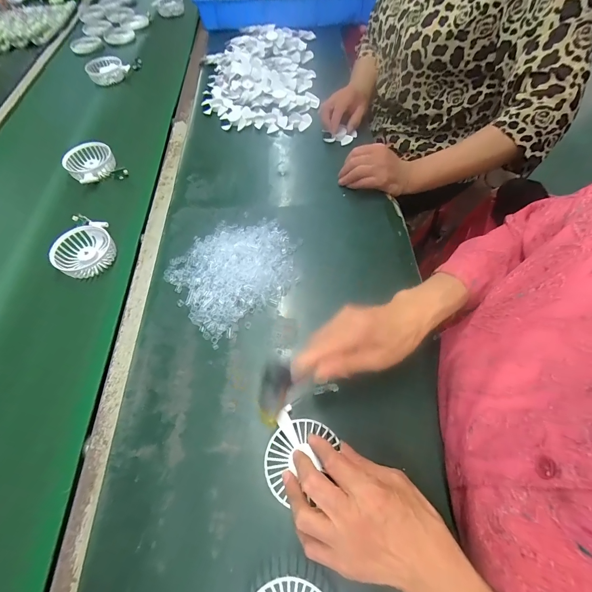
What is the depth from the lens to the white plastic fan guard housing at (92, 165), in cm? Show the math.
Edge pixels: (61, 162), (116, 162)
True size across the line of sight ~ 10.6 cm
Size in pixels = 116 - 61 = 55 px
Focal length ~ 310 px
Distance = focal length * true size / size in pixels = 310 * 10.6 / 55 = 59.7 cm
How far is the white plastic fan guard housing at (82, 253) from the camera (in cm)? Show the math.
Edge pixels: (48, 253), (117, 253)
True size across the line of sight ~ 11.1 cm
Size in pixels = 117 - 48 = 69 px
Distance = focal length * true size / size in pixels = 310 * 11.1 / 69 = 49.9 cm
